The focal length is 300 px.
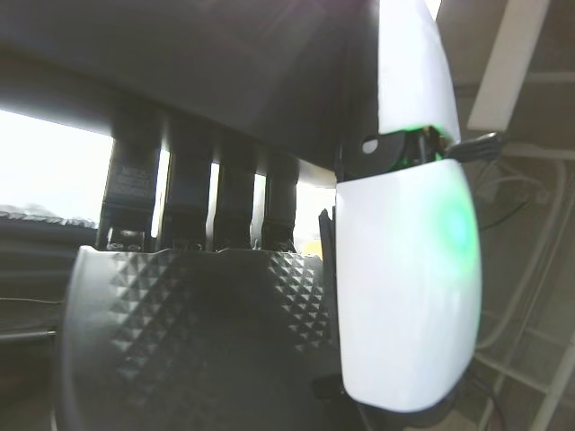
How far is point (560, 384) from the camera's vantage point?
65.59 inches

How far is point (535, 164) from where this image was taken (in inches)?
65.91
